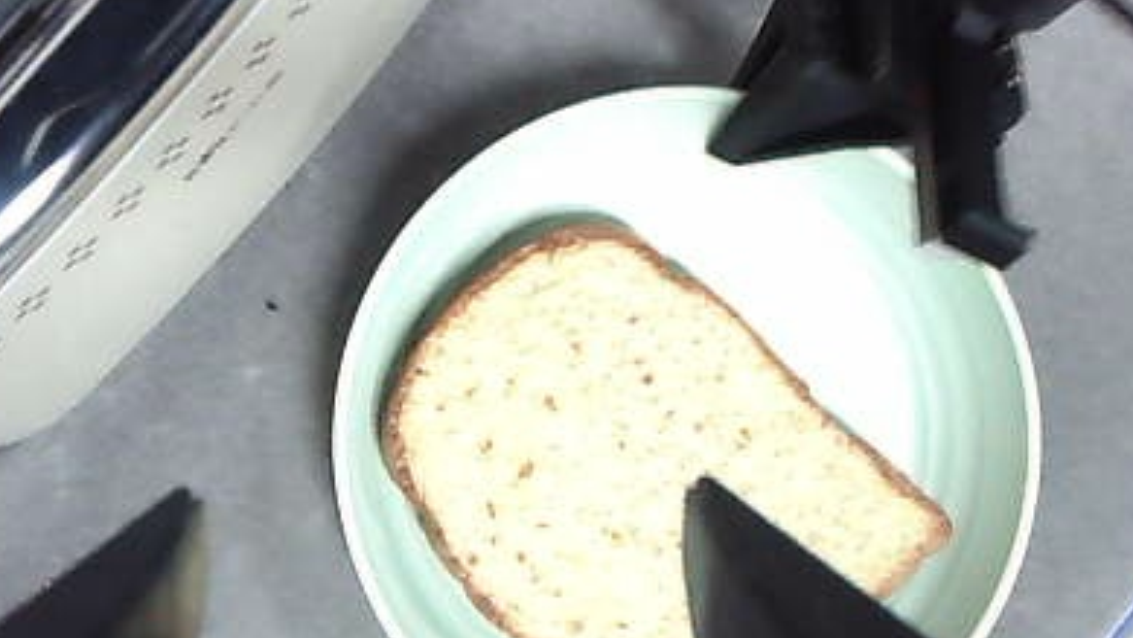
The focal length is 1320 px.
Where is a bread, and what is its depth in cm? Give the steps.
Location: (583, 383)
Edges: (498, 626), (767, 350)
Size in pixels = √((767 - 498)² + (626 - 350)²) = 385 px
Physical size ≈ 10.7 cm
Depth = focal length × physical size / size in pixels = 1320 × 10.7 / 385 = 36.7 cm
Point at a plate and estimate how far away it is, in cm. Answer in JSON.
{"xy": [901, 330], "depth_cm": 40.1}
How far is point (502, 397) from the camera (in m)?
0.369
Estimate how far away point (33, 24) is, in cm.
23.2
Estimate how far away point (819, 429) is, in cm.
37.3
